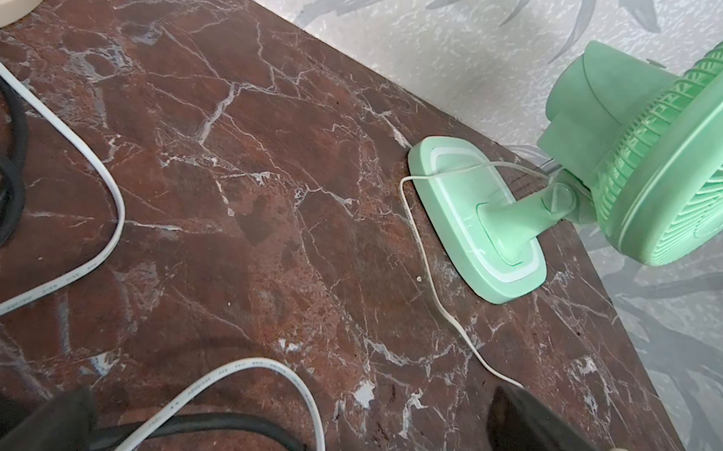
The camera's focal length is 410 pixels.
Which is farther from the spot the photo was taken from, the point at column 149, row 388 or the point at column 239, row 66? In this photo, of the point at column 149, row 388 and the point at column 239, row 66, the more distant one is the point at column 239, row 66.
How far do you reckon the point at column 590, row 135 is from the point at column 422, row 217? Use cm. Going straight from the point at column 590, row 135 to the point at column 422, row 217 covers 16.9 centimetres.
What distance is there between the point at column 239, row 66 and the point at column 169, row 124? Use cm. The vector from the point at column 239, row 66 to the point at column 169, row 124 has a length of 11.1 centimetres.
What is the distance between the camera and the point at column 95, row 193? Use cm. From the viewpoint of this photo, the point at column 95, row 193 is 21.9 centimetres away.
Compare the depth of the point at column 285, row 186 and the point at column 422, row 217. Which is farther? Out of the point at column 285, row 186 and the point at column 422, row 217, the one further from the camera is the point at column 422, row 217.
